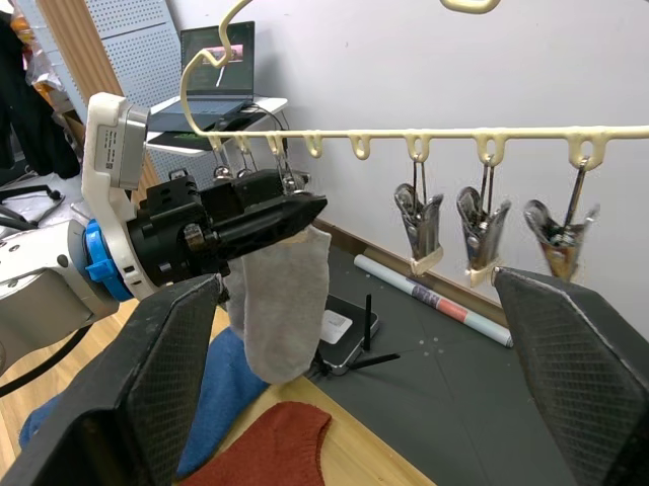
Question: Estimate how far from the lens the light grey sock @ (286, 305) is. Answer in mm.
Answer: About 346 millimeters.

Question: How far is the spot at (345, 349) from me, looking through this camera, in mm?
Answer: About 1083 millimeters.

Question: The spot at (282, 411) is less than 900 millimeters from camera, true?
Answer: Yes.

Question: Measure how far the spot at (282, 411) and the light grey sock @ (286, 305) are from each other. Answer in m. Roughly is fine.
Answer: About 0.10 meters.

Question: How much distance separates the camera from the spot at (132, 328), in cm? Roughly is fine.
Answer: About 7 centimeters.

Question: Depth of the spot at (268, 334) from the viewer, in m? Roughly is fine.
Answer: About 0.35 meters.

